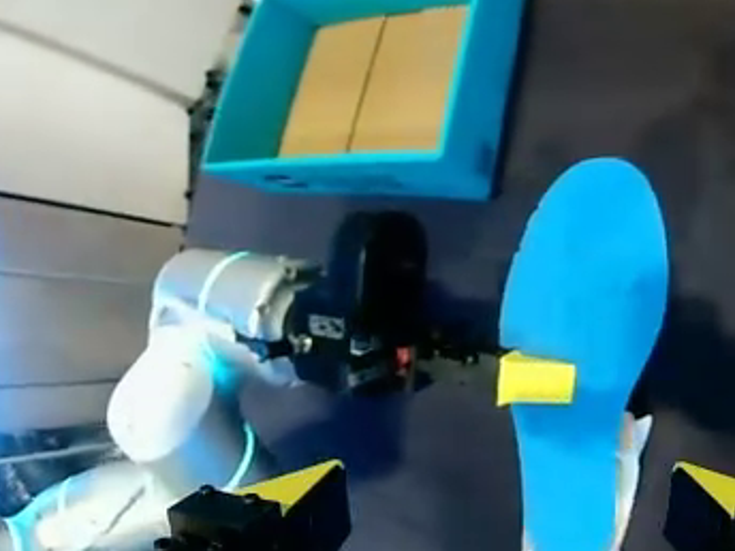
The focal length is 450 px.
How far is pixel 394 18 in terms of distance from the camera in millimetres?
612

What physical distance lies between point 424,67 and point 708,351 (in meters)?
0.504

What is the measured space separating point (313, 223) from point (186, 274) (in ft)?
0.973

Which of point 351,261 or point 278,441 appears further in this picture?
point 278,441

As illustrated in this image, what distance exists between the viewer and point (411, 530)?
52.1 centimetres

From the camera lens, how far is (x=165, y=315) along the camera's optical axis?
0.370 meters

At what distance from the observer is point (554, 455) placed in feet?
0.733

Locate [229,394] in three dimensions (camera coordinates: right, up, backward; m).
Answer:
(-0.121, -0.095, -0.361)

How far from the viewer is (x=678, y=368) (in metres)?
0.368

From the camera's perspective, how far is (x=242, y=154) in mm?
644

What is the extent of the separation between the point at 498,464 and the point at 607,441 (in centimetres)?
29.1

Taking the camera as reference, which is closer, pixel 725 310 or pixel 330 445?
pixel 725 310

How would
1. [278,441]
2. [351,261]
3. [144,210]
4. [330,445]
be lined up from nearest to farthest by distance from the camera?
[351,261]
[330,445]
[278,441]
[144,210]

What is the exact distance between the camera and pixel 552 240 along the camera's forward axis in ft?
0.751

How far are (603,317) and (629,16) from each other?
454 millimetres

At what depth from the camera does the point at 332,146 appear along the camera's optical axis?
64.1cm

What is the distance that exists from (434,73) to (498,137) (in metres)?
0.146

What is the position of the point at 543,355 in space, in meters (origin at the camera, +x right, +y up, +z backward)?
(0.093, -0.043, -0.223)

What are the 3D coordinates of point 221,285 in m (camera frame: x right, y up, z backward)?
(-0.114, -0.006, -0.336)

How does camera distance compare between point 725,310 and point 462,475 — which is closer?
point 725,310

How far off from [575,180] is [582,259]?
4.7cm

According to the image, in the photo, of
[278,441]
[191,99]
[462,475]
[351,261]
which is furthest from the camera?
[191,99]

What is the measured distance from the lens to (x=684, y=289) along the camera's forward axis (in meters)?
0.372
